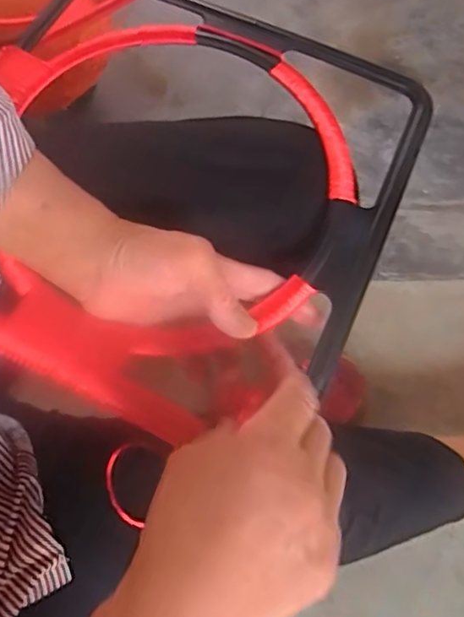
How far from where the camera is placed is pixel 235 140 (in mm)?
400

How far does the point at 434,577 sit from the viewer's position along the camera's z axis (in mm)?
739

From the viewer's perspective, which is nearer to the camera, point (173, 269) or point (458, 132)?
point (173, 269)

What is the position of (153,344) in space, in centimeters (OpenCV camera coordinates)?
(-5.2, 2.2, 37.3)

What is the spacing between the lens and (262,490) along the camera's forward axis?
0.276 m

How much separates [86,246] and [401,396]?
22.71 inches

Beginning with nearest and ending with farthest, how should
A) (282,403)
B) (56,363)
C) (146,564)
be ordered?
(146,564) < (282,403) < (56,363)

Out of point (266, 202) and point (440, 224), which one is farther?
point (440, 224)

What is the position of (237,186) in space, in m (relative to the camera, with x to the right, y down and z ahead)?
(0.003, -0.086, 0.385)

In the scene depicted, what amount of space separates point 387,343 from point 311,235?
1.528 feet

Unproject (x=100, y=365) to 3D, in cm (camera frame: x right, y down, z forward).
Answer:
(-8.7, 3.6, 37.4)

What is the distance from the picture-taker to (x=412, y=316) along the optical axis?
83.7 cm

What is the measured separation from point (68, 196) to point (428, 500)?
49.7cm

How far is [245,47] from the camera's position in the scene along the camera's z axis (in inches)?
17.18

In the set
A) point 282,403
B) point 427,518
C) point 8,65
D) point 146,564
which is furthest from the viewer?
point 427,518

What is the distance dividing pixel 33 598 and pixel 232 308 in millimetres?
208

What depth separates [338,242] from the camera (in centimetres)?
40.5

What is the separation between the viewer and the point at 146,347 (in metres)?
0.374

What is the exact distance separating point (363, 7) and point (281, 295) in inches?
42.77

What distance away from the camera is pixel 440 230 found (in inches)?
37.06

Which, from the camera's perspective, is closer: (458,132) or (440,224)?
(440,224)

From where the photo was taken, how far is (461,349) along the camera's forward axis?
2.693ft

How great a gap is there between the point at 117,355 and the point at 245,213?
0.426 feet
